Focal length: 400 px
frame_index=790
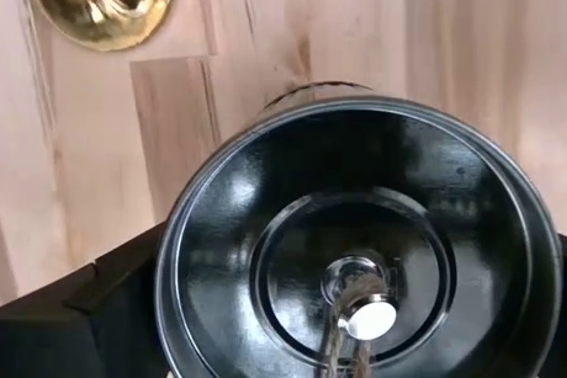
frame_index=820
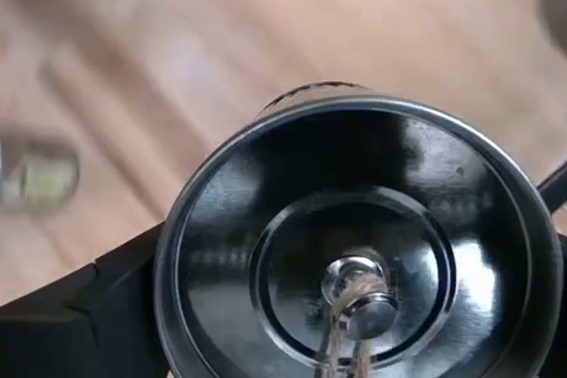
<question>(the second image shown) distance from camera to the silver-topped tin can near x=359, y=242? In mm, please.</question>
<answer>83 mm</answer>
